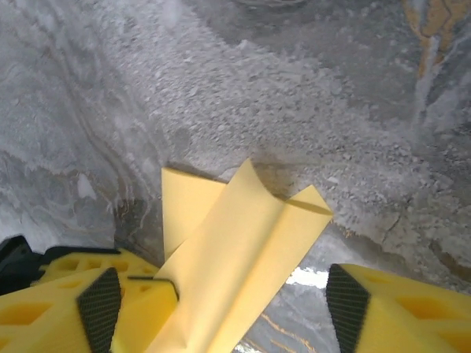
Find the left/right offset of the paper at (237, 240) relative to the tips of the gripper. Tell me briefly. The left/right gap between the gripper fingers and the paper at (237, 240) measures 0.6 centimeters right.
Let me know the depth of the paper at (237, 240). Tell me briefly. Seen from the camera, the paper at (237, 240) lies at a depth of 12.6 centimeters.
